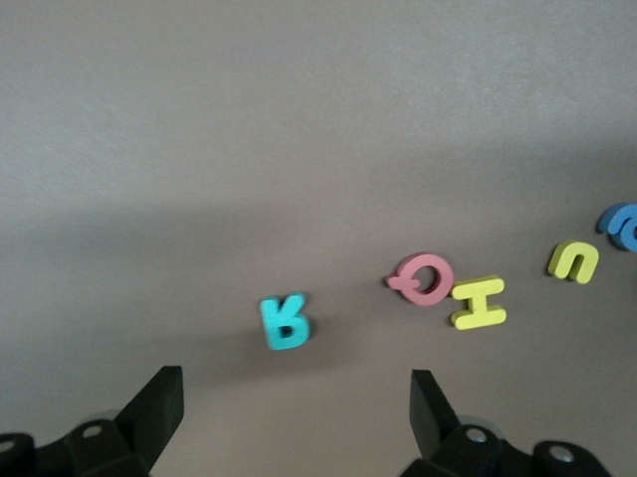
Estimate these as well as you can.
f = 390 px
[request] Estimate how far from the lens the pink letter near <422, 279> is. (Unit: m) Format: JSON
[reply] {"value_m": 0.238}
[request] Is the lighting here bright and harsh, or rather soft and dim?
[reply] Soft and dim
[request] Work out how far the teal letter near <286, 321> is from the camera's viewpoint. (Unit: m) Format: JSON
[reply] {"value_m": 0.235}
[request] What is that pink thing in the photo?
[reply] A letter Q
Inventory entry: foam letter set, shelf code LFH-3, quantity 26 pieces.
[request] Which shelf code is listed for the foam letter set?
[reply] The shelf code listed is LFH-3.
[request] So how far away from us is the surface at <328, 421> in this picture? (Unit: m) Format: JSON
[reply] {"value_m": 0.260}
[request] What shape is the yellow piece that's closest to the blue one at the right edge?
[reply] It's an arch shape, like an upside-down U.
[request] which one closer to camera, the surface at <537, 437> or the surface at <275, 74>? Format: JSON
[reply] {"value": "surface at <275, 74>"}
